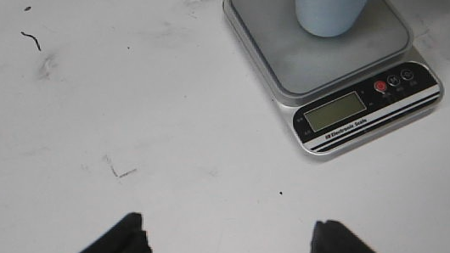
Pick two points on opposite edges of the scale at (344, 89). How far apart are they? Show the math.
Physical size ≈ 14.5 cm
Edges: (266, 84), (396, 11)
Apparent size = √((396 - 266)² + (84 - 11)²) = 149 px
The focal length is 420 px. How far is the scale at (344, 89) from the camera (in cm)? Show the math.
Distance = focal length × physical size / apparent size = 420 × 14.5 / 149 = 40.9 cm
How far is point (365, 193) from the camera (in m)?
0.371
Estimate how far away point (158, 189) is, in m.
0.379
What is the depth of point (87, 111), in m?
0.413
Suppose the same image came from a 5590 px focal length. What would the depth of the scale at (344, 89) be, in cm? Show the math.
Distance = focal length × physical size / apparent size = 5590 × 14.5 / 149 = 544.0 cm
